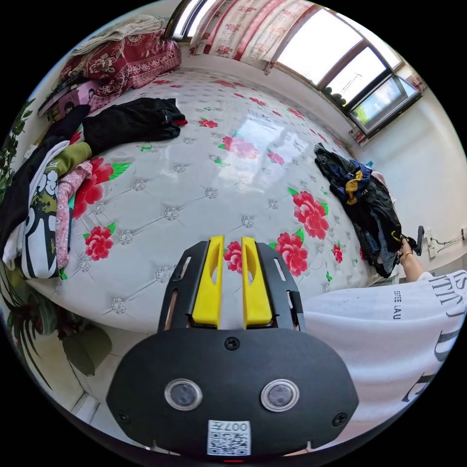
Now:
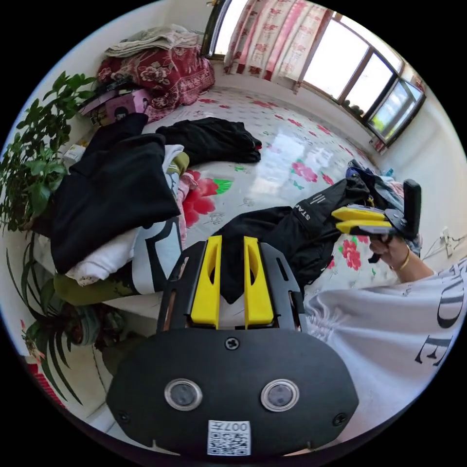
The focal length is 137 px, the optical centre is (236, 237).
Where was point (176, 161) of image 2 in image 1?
[63, 156]
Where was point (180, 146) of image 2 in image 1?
[66, 142]
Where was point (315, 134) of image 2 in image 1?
[280, 114]
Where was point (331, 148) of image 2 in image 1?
[297, 129]
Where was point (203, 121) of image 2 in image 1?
[130, 103]
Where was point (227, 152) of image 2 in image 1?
[137, 131]
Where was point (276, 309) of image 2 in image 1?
on the gripper
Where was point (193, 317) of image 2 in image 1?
on the gripper
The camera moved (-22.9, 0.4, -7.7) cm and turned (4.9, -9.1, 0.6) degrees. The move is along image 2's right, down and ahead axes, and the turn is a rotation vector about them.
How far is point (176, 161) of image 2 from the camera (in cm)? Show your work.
In image 1: (63, 156)
Lens distortion: too large to triangulate
Estimated depth: about 25.4 cm
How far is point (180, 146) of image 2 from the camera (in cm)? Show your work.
In image 1: (66, 142)
Lens distortion: too large to triangulate
Estimated depth: about 23.8 cm
